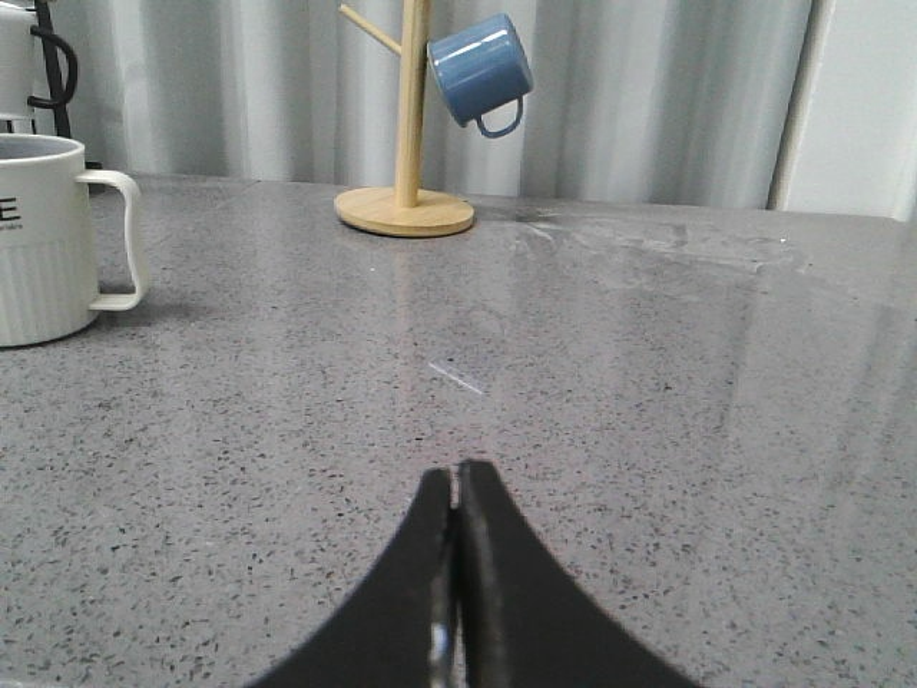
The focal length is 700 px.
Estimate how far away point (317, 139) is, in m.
0.79
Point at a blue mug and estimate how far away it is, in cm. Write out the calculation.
Position in the image: (479, 65)
Edges: (445, 97), (527, 63)
Apparent size = sqrt((527 - 445)^2 + (97 - 63)^2) = 89 px
Real size ≈ 7.0 cm
Distance = focal length * real size / apparent size = 700 * 7.0 / 89 = 55.1 cm
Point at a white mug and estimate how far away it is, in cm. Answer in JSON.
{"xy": [49, 273], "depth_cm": 36.1}
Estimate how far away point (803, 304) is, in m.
0.49
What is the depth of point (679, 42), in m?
0.72
